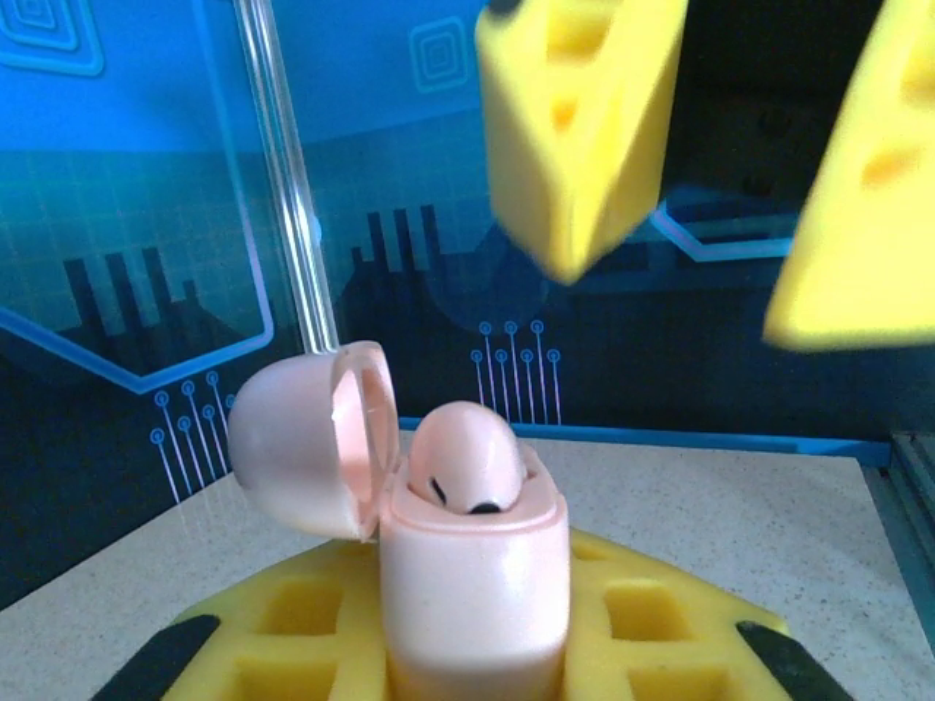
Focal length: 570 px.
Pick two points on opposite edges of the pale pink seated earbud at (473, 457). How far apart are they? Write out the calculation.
Actual size ≈ 1.3 cm
Edges: (409, 457), (520, 457)
Apparent size = 520 - 409 = 111 px
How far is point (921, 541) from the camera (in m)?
0.46
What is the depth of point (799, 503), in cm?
50.2
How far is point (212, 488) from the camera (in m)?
0.70
